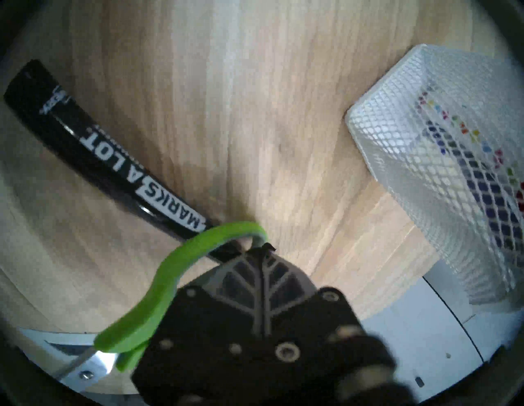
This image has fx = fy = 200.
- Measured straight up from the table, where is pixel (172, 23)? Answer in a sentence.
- Pixel (172, 23) is 0.0in above the table.
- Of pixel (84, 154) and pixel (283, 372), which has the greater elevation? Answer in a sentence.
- The one that's higher is pixel (283, 372).
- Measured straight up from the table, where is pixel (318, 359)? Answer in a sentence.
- Relative to the table, the height of pixel (318, 359) is 3.4in.
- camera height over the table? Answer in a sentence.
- The camera is 3.5in above the table.
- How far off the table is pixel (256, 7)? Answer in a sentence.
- Pixel (256, 7) is 0.0in above the table.
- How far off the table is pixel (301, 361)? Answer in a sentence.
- Pixel (301, 361) is 3.3in above the table.
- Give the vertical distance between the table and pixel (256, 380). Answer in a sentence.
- Measured up from the table, pixel (256, 380) is at 3.4in.
